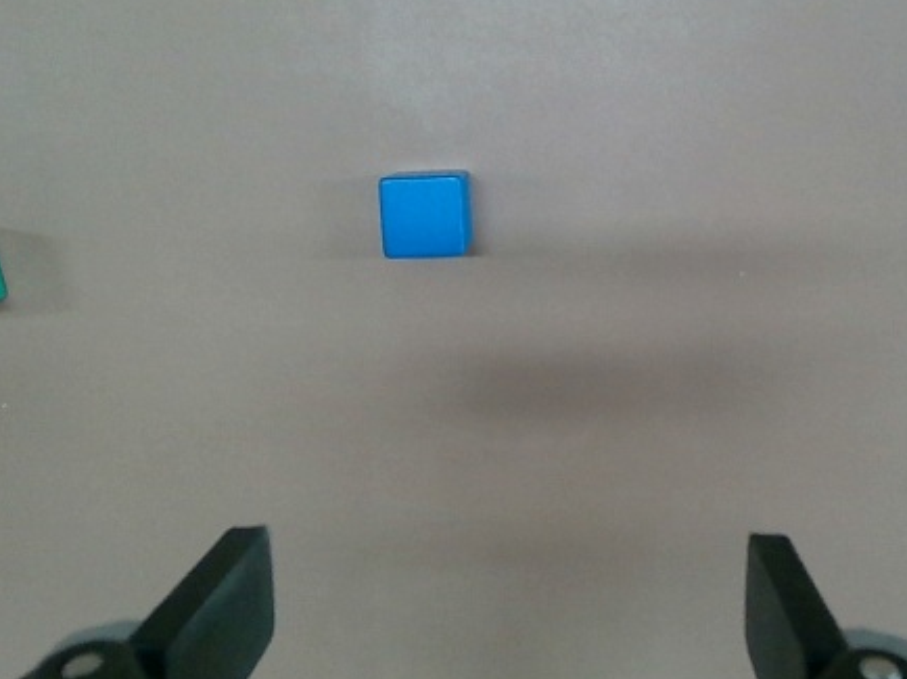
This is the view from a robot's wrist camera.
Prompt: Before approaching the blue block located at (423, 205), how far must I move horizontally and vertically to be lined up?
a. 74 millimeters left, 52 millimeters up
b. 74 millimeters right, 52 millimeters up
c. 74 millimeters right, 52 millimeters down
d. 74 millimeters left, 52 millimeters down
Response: a

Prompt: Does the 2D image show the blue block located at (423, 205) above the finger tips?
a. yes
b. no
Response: a

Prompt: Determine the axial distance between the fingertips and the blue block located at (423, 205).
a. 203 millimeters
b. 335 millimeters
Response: b

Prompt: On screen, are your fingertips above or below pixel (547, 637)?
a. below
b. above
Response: b

